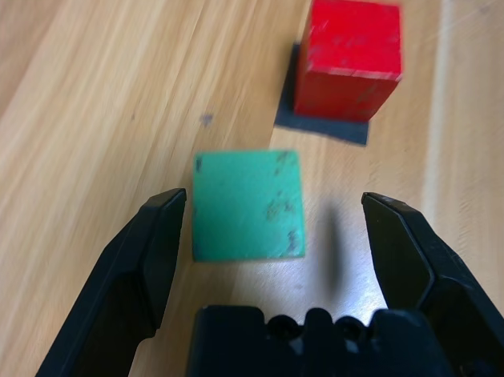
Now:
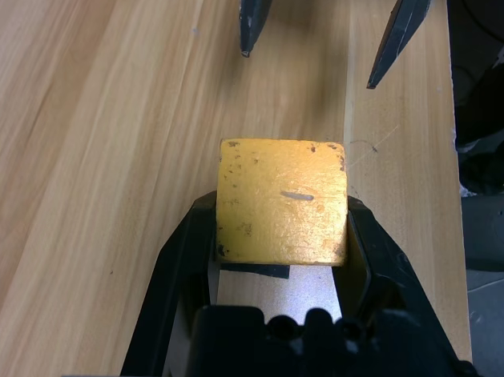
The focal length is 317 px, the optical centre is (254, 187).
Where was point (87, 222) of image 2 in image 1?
[107, 57]
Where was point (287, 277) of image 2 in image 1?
[364, 143]
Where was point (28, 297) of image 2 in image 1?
[24, 135]
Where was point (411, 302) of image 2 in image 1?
on the gripper
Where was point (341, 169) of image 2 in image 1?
moved
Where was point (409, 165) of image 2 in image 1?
out of view
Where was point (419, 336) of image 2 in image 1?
on the gripper
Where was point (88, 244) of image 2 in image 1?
[106, 82]
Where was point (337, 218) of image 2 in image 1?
moved
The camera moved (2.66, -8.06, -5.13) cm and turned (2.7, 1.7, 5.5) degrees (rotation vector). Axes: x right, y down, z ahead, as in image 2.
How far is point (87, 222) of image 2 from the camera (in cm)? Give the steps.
Match in image 1: (107, 57)
Lens distortion: small
With the camera's turn undone = (107, 57) rotated by (-2.7, -1.7, -5.5) degrees = (87, 87)
Shift in y = 87 - 222 = -135 px
Pixels from centre = 87 - 187 = -100 px
Depth = (focal length * move down - pixels from centre * move ahead) / shift = (317 * (-8.06) - (-100) * (-5.13)) / (-135) = (-2555.02 - 513) / (-135) = -3068.02 / (-135) = 22.7 cm
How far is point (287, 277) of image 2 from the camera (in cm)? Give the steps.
Match in image 1: (364, 143)
Lens distortion: small
With the camera's turn undone = (364, 143) rotated by (-2.7, -1.7, -5.5) degrees = (349, 149)
Shift in y = 149 - 277 = -128 px
Pixels from centre = 149 - 187 = -38 px
Depth = (focal length * move down - pixels from centre * move ahead) / shift = (317 * (-8.06) - (-38) * (-5.13)) / (-128) = (-2555.02 - 194.94) / (-128) = -2749.96 / (-128) = 21.5 cm
